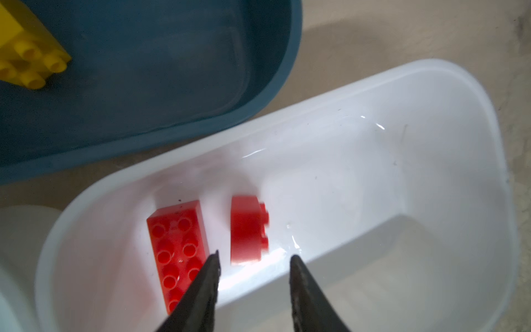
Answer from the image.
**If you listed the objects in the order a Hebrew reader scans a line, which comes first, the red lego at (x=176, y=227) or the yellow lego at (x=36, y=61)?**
The red lego.

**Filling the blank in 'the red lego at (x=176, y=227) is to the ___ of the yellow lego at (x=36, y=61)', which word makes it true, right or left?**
Right.

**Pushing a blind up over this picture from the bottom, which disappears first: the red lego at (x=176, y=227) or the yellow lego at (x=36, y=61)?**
The red lego.

